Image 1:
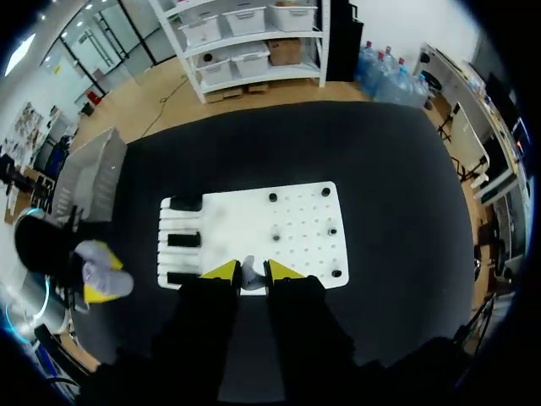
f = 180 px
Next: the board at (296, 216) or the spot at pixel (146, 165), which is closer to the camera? the board at (296, 216)
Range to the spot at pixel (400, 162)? 10 in
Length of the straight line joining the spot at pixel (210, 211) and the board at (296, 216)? 5 in
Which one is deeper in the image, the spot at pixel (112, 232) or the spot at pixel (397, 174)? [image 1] the spot at pixel (112, 232)
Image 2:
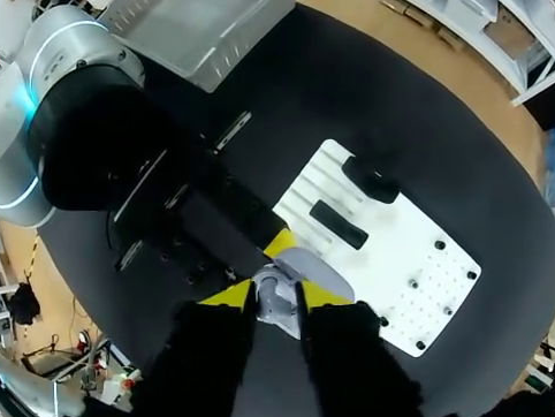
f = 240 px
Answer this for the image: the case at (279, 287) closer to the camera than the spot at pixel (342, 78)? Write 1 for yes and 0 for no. 1
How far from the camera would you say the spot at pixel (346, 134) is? 11 in
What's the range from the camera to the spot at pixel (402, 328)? 10 in
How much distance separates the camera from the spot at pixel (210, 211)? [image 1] 11 in
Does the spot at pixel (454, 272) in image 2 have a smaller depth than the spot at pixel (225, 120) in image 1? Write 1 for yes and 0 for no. 1
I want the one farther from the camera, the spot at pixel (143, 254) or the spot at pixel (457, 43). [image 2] the spot at pixel (457, 43)
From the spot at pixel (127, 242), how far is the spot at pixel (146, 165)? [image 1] 7 in
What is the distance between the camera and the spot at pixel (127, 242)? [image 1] 11 in
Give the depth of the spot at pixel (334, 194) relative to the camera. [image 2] 11 in
